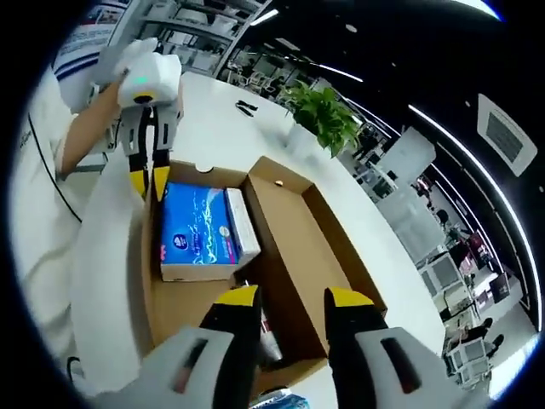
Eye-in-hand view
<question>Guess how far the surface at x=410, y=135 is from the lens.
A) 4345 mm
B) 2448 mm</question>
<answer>A) 4345 mm</answer>
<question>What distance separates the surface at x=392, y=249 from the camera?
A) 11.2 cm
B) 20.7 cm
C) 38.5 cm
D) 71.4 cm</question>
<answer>D) 71.4 cm</answer>
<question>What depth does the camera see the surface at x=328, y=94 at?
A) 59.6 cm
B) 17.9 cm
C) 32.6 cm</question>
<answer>A) 59.6 cm</answer>
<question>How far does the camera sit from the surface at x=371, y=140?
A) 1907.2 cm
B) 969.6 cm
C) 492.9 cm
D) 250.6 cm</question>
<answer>C) 492.9 cm</answer>
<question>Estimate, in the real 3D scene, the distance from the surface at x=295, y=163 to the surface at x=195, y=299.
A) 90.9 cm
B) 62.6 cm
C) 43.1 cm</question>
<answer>B) 62.6 cm</answer>
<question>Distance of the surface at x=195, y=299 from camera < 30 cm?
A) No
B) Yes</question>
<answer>B) Yes</answer>
